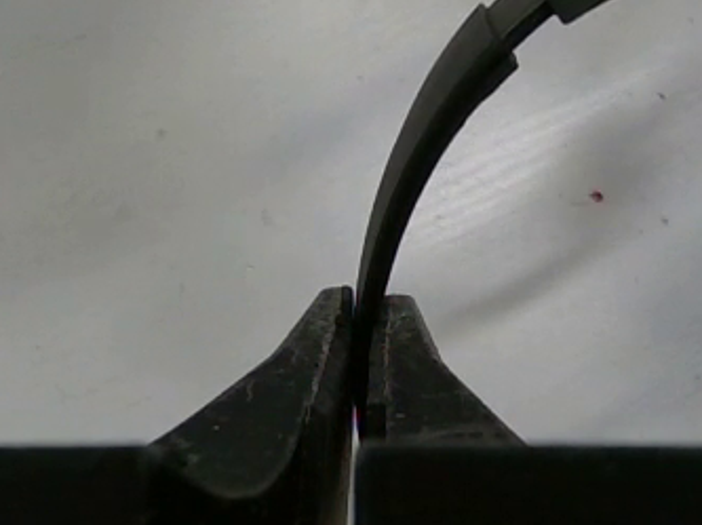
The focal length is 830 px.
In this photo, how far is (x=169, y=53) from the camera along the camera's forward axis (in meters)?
0.27

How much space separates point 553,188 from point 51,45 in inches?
6.94

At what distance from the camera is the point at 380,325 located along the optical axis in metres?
0.13

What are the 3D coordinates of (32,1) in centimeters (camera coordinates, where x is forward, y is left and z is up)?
(26.5, 10.2, 8.4)

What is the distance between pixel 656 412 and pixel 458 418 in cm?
25.8

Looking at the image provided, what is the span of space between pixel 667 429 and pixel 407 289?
120mm

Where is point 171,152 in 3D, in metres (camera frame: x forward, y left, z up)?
(0.281, 0.060, 0.037)

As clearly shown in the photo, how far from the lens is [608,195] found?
294mm

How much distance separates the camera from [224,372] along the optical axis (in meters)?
0.30

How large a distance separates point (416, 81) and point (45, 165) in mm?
128

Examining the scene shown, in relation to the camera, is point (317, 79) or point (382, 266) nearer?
point (382, 266)

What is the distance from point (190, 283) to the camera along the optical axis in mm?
295

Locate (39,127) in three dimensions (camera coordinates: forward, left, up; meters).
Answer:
(0.277, 0.103, 0.045)

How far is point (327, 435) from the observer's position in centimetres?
9.6

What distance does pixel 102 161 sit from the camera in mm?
281

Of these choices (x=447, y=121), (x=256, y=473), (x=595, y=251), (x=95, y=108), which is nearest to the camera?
(x=256, y=473)

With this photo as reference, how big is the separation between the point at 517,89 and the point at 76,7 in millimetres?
148

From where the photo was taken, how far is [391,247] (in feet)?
0.40

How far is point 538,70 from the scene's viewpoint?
0.28 metres

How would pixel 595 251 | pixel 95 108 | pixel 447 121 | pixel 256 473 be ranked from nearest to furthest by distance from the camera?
pixel 256 473
pixel 447 121
pixel 95 108
pixel 595 251

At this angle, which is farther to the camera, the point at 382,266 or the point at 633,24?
the point at 633,24

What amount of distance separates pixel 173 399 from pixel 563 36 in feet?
0.62

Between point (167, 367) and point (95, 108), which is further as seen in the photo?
point (167, 367)
